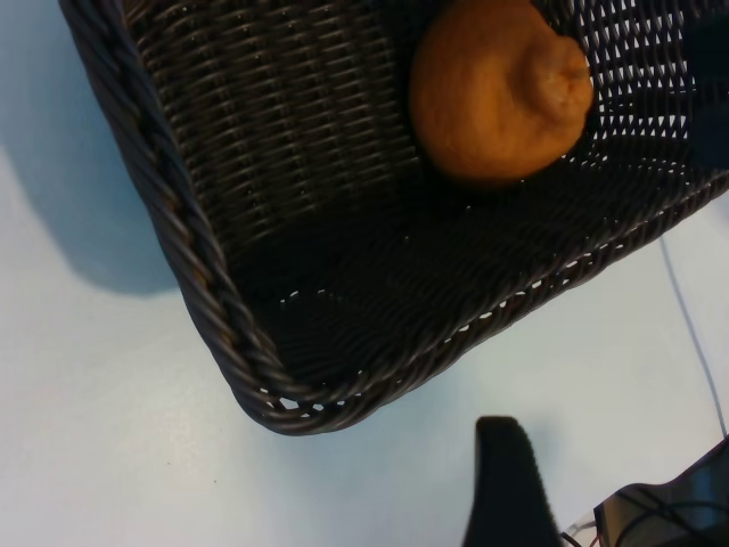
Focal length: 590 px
distance from camera to the surface at x=138, y=419 in centimetres?
=> 28.0
How far back from the lens is the surface at x=125, y=479 in centimetres?
=> 28.1
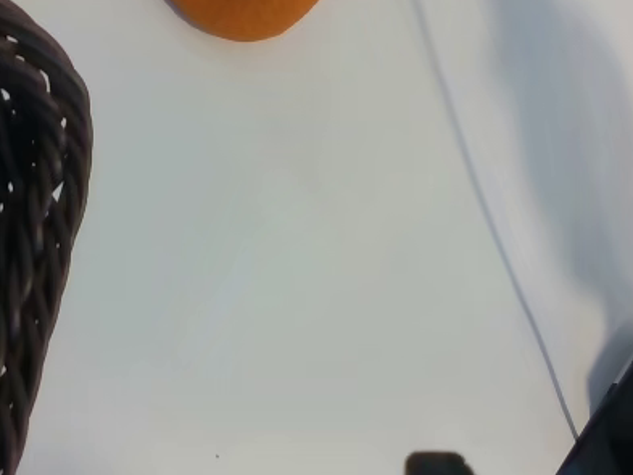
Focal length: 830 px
distance from camera to the surface at x=329, y=290 in centimetres?
=> 40.5
How far back from the lens is the surface at x=216, y=403 in centimetres?
=> 34.8
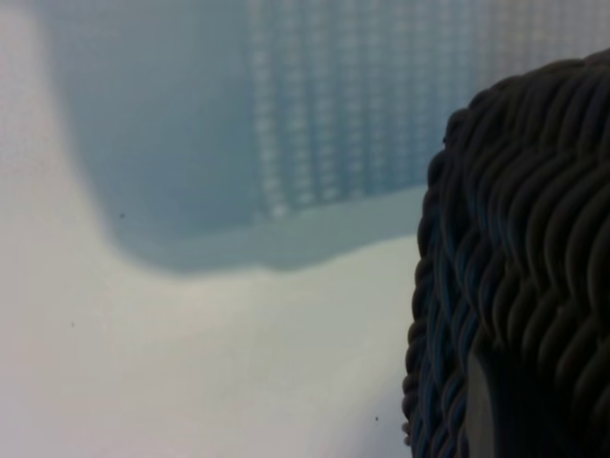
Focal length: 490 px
distance from camera to the surface at x=247, y=266 in centimetres?
=> 23.9
How far back from the lens is the surface at x=28, y=371 in centimetres?
=> 21.1
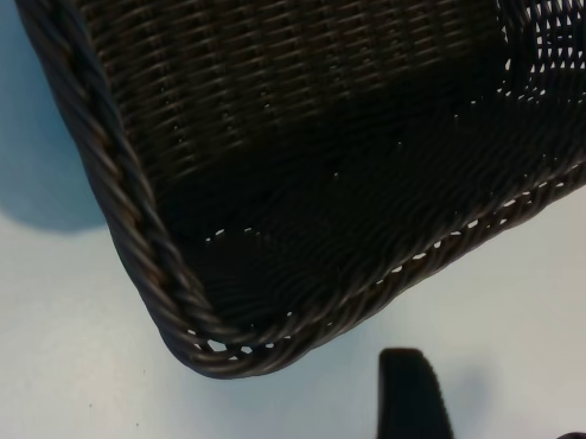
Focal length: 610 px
distance from camera to the surface at x=351, y=12 in centimetres?
=> 33.5
How far back from the lens is the basket at pixel x=138, y=258 in centimetres?
=> 19.8
